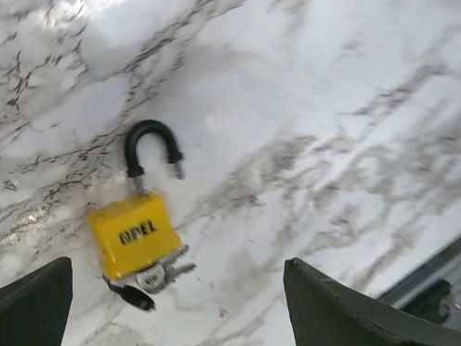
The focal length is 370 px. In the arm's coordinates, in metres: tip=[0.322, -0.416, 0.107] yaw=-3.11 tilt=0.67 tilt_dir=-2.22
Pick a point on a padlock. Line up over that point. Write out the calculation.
Padlock: at (139, 244)
Where the gripper would land: (132, 218)
Gap right in the picture: about 0.002 m
Gap up in the picture: about -0.016 m
Picture right, in the arm's axes = (cos(yaw), sin(yaw)) = (cos(-3.11), sin(-3.11)) = (-1.000, -0.032)
Picture up, in the arm's axes = (-sin(yaw), cos(yaw)) = (0.032, -1.000)
Move = gap right * picture right + gap up * picture up = 0.002 * (-1.000, -0.032) + (-0.016) * (0.032, -1.000) = (-0.003, 0.016) m
New position = tip + move = (0.322, -0.416) + (-0.003, 0.016) = (0.319, -0.400) m
Length of the move = sqrt((-0.003)^2 + 0.016^2) = 0.016 m
Already lined up (within 0.02 m)? 0.016 < 0.02, so yes
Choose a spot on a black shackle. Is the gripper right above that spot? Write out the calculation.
Black shackle: at (147, 127)
Where the gripper would land: (132, 218)
Gap right in the picture: about 0.017 m
Gap up in the picture: about 0.045 m
Picture right, in the arm's axes = (cos(yaw), sin(yaw)) = (cos(-3.11), sin(-3.11)) = (-1.000, -0.032)
Picture up, in the arm's axes = (-sin(yaw), cos(yaw)) = (0.032, -1.000)
Move = gap right * picture right + gap up * picture up = 0.017 * (-1.000, -0.032) + 0.045 * (0.032, -1.000) = (-0.016, -0.046) m
New position = tip + move = (0.322, -0.416) + (-0.016, -0.046) = (0.306, -0.462) m
Length of the move = sqrt((-0.016)^2 + (-0.046)^2) = 0.049 m
Lined up (within 0.02 m)? 0.049 >= 0.02, so no
